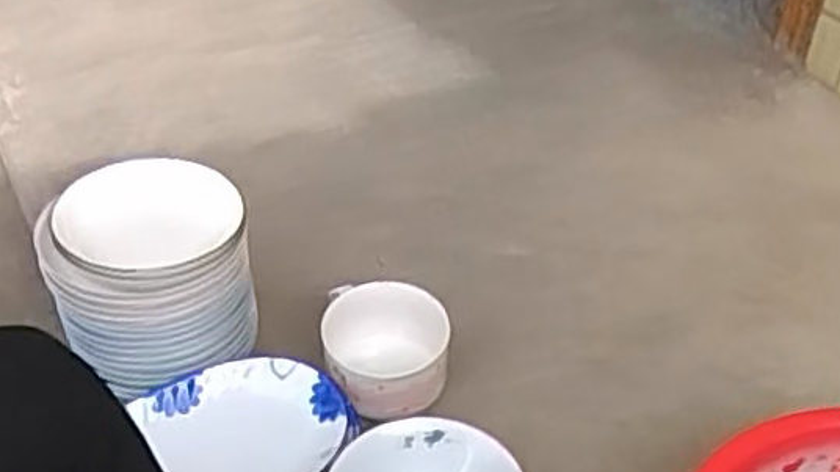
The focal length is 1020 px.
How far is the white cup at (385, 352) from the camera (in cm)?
104.5
